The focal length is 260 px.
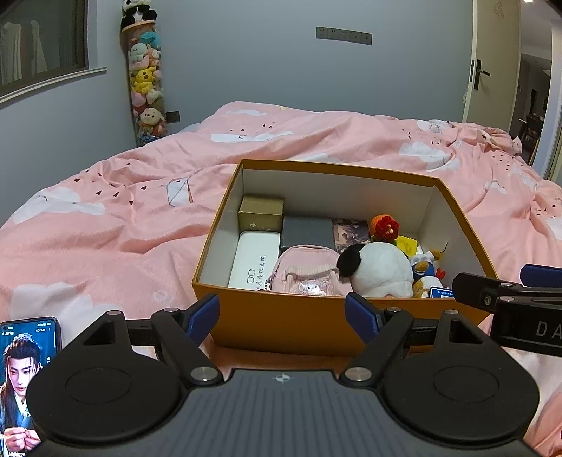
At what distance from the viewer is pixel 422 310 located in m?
0.191

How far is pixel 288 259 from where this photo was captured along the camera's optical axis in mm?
298

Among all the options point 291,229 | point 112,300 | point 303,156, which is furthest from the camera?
point 303,156

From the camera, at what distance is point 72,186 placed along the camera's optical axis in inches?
15.06

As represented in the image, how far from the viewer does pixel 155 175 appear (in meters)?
0.487

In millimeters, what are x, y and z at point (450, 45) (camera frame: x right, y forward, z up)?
(1258, 1268, 1421)

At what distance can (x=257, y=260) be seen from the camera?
0.322m

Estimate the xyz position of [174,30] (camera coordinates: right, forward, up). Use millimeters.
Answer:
(-787, 1354, 1488)

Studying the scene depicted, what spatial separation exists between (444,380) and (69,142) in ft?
5.438

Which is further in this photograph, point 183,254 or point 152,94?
point 152,94

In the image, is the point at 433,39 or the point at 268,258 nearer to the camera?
the point at 268,258

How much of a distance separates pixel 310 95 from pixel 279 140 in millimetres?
1431

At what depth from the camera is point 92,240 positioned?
0.264 meters

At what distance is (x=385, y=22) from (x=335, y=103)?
0.788 metres

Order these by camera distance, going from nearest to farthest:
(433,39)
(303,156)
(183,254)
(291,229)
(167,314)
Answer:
1. (167,314)
2. (183,254)
3. (291,229)
4. (303,156)
5. (433,39)

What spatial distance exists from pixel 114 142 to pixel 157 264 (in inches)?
67.04

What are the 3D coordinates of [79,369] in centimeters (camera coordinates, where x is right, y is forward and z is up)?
(-5.6, 4.8, -3.7)

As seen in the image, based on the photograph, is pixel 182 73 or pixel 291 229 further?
pixel 182 73

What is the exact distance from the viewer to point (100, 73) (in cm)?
114.0

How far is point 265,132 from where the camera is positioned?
2.468 ft

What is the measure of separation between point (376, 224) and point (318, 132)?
34.3 cm

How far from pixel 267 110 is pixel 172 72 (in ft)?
3.833

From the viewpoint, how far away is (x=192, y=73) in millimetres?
1590
